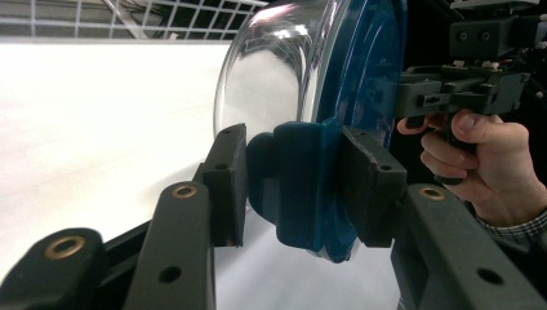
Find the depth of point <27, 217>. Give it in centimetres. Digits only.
27.8
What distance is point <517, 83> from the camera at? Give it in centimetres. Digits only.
21.4
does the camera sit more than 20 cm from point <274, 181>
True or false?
false
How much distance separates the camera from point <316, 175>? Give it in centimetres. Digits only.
10.1
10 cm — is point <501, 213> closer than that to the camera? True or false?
false
